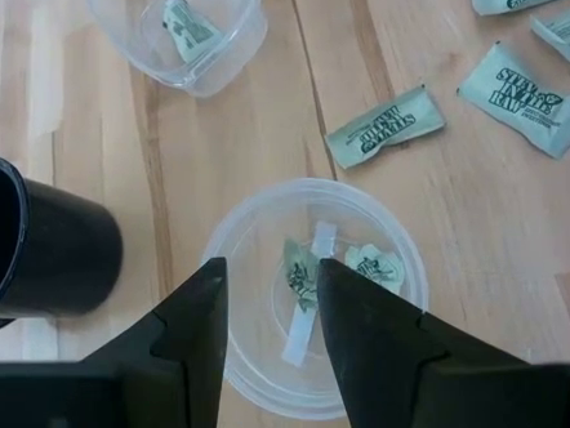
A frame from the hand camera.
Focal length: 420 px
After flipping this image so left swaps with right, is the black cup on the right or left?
right
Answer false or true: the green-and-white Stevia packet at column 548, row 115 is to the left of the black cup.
false
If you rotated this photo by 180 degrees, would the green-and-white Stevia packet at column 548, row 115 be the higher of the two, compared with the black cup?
no
